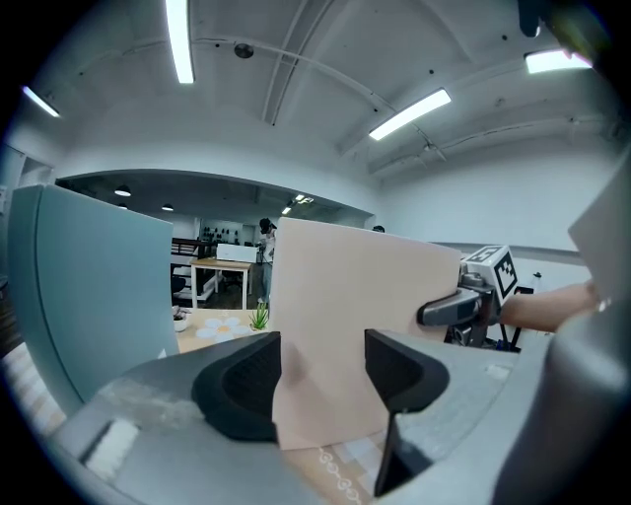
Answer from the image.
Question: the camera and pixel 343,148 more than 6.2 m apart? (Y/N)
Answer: N

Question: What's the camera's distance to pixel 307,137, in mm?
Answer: 2496 mm

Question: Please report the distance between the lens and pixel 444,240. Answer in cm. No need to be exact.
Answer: 210 cm

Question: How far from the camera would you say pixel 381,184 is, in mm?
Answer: 3333 mm

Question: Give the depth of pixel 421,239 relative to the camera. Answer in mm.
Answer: 2465 mm

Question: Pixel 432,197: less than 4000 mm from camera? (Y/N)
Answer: Y

